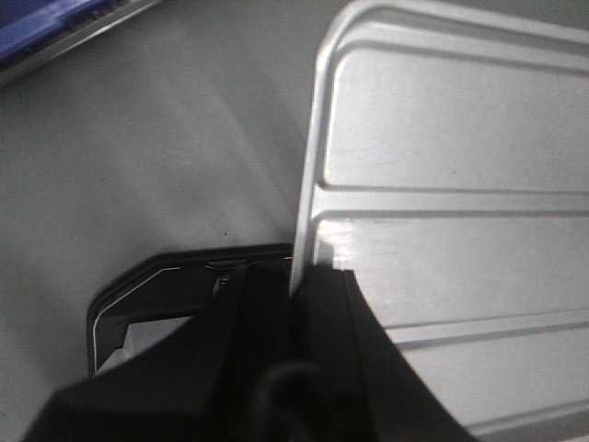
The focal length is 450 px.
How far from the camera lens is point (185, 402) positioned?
63 mm

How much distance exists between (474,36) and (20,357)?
1080 mm

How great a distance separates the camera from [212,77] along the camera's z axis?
919 millimetres

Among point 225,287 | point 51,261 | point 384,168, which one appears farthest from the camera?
point 51,261

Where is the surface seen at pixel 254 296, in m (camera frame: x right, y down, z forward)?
(-0.007, 0.023, 0.108)

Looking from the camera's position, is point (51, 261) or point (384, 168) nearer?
point (384, 168)

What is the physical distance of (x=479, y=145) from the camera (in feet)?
0.557

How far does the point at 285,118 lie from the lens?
3.261 feet

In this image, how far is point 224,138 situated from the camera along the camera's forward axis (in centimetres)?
92.5

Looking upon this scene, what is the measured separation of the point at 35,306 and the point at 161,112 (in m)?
0.451

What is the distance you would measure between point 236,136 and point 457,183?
800 millimetres

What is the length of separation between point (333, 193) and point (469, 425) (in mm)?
134

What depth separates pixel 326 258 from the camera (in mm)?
154

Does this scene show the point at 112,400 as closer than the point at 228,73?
Yes

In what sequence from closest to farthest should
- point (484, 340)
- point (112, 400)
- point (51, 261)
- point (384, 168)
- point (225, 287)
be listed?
point (112, 400) → point (225, 287) → point (384, 168) → point (484, 340) → point (51, 261)

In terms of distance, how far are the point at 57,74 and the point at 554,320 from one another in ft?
3.185

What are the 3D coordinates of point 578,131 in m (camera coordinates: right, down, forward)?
(0.119, -0.028, 0.186)

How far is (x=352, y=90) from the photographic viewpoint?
0.485 feet

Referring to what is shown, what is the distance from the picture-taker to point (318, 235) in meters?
0.149

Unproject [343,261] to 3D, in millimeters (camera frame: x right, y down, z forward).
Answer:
(21, 21, 159)

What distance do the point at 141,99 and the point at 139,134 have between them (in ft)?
0.272

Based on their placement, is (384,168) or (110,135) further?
(110,135)

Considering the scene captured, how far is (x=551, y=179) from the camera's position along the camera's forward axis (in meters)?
0.189
